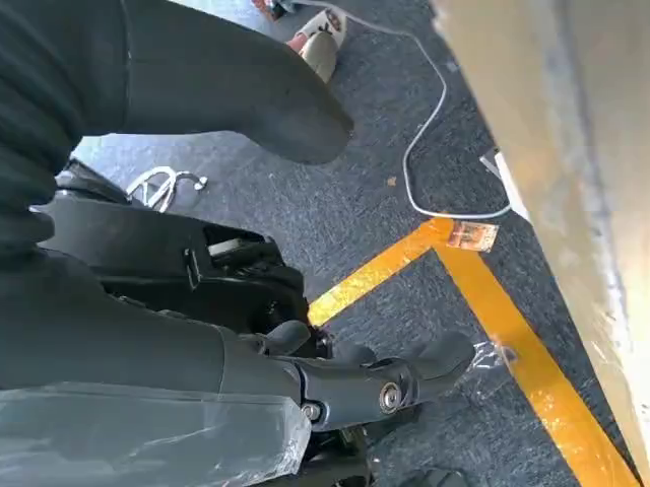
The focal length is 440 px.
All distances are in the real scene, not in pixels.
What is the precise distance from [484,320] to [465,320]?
0.095 feet

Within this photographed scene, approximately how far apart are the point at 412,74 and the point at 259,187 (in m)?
0.461

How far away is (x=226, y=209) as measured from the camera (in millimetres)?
1177

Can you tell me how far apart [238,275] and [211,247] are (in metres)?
0.036

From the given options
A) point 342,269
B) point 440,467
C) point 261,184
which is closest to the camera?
point 440,467

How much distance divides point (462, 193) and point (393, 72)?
0.417 meters

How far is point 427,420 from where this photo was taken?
60.5 centimetres

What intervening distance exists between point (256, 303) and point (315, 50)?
0.905 m

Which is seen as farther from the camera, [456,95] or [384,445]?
[456,95]

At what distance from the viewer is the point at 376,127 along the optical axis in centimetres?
95.8

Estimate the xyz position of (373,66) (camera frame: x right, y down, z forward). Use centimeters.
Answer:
(11.9, -43.2, 106.7)

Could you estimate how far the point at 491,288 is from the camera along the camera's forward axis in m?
0.639

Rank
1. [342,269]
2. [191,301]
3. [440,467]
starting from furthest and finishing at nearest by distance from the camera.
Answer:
[342,269] > [440,467] > [191,301]

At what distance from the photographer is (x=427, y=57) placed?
3.159 feet

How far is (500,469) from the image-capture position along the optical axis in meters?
0.525

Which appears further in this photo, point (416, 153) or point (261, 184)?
point (261, 184)

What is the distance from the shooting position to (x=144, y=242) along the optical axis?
1.142 feet

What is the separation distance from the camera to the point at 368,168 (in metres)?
0.914

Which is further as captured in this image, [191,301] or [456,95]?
[456,95]

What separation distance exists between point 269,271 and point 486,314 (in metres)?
0.379

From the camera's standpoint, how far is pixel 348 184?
3.057 feet

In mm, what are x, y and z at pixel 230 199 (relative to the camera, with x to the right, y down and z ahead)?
(-250, -117, 1190)

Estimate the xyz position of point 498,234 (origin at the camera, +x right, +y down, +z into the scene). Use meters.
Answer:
(0.271, -0.013, 0.668)
